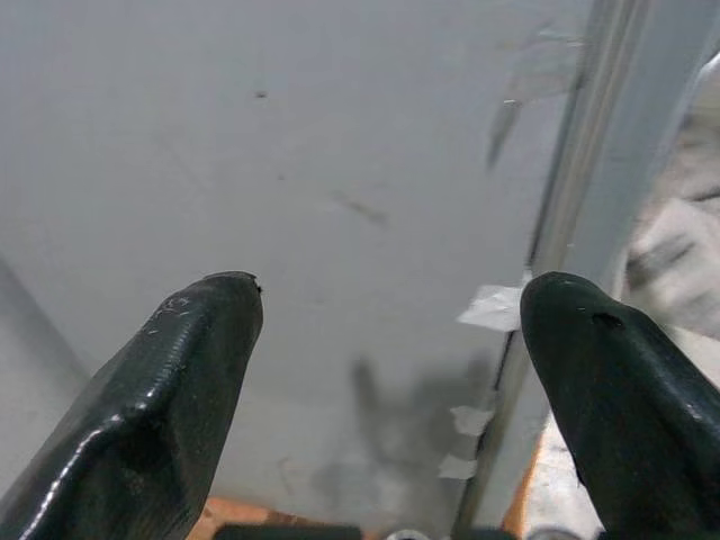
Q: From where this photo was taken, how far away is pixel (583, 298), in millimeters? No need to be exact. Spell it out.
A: Eighty-two millimetres
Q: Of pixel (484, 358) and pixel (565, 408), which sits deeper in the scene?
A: Pixel (484, 358)
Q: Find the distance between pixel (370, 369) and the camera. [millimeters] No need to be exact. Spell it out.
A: Three hundred eighty-eight millimetres
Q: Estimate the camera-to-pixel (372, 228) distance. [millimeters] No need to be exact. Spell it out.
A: Two hundred ninety millimetres
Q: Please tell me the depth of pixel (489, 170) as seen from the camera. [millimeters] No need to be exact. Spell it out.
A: Two hundred forty-three millimetres
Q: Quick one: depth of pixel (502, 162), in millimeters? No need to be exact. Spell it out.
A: Two hundred thirty-eight millimetres
